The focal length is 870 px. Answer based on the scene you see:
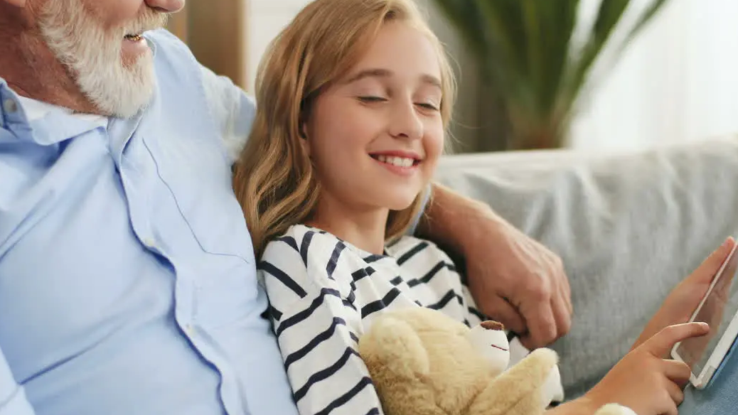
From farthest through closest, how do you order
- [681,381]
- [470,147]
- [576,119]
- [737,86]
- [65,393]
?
[470,147]
[576,119]
[737,86]
[681,381]
[65,393]

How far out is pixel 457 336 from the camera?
108cm

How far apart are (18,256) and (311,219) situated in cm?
49

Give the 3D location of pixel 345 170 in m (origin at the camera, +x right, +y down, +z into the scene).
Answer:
(-0.04, -0.06, 1.32)

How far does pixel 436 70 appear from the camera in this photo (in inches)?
53.7

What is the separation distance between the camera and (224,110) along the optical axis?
148cm

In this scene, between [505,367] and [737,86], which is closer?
[505,367]

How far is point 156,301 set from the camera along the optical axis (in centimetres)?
109

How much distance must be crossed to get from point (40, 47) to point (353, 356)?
1.91 feet

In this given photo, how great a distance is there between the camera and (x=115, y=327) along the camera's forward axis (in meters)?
1.06

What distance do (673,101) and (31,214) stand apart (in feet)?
9.72

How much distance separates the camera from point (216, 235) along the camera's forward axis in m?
1.23

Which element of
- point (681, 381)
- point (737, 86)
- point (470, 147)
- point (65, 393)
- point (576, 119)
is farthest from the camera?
point (470, 147)

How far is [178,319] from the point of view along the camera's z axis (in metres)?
1.09

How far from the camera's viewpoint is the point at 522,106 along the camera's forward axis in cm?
377

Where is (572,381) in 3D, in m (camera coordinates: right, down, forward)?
(0.34, 0.29, 1.47)

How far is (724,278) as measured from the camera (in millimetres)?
1298

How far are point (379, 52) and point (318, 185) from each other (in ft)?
0.74

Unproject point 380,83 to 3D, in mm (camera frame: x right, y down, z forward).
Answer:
(18, -188, 1315)

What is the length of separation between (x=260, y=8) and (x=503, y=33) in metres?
1.06

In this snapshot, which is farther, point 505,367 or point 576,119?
point 576,119

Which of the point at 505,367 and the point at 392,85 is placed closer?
the point at 505,367

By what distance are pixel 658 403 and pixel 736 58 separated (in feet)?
7.94
